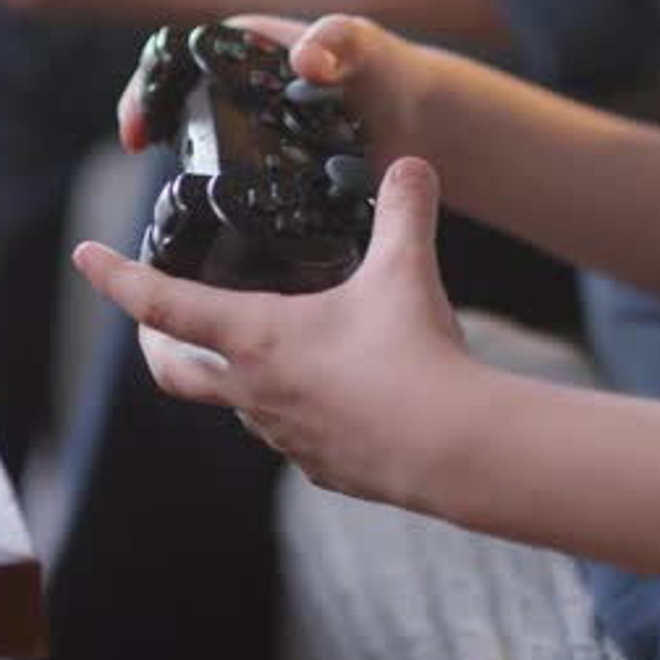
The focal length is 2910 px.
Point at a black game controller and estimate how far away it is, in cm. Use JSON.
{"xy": [252, 166], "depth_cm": 116.5}
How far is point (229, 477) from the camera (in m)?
1.651
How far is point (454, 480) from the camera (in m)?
1.067
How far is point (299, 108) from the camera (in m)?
1.239
